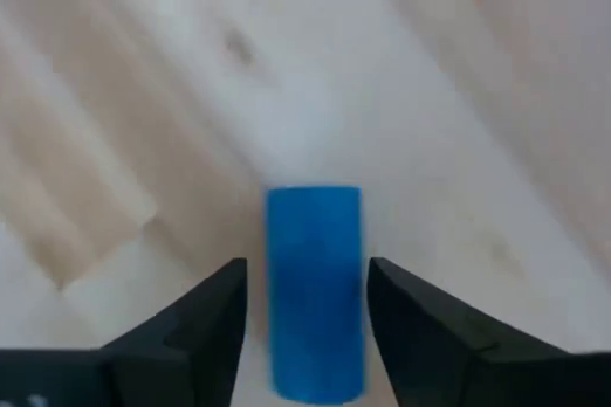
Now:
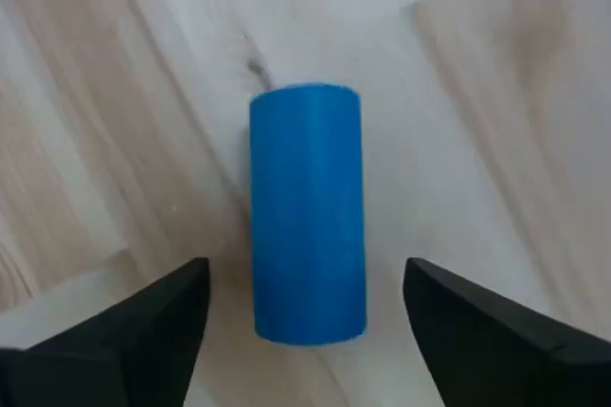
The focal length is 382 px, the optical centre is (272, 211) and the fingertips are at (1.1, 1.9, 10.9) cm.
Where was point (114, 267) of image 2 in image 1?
[150, 233]
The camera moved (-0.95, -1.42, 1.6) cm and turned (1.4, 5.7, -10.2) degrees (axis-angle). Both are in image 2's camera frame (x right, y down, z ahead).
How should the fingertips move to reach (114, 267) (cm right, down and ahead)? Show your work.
Same point in image 1: (150, 233)
Lens distortion: small
Corrected for the turn = (150, 233) rotated by (-1.4, -5.7, 10.2) degrees = (104, 217)
Shift in y = 217 - 267 = -50 px
Pixels from centre = 217 - 211 = 6 px
Depth = (focal length * move down - pixels from centre * move ahead) / shift = (382 * (-1.42) - 6 * 1.6) / (-50) = (-542.44 - 9.6) / (-50) = -552.04 / (-50) = 11.0 cm
Right of the camera = (x - centre x) * depth / focal length = (114 - 272) * 11.0 / 382 = -4.5 cm
Down from the camera = (y - centre y) * depth / focal length = (267 - 211) * 11.0 / 382 = 1.6 cm
Offset = (right, down, depth) - fingertips = (-4.5, 1.6, 11.0) - (1.1, 1.9, 10.9) = (-5.6, -0.3, 0.1) cm
If I closed now, would that point be between the fingertips? no
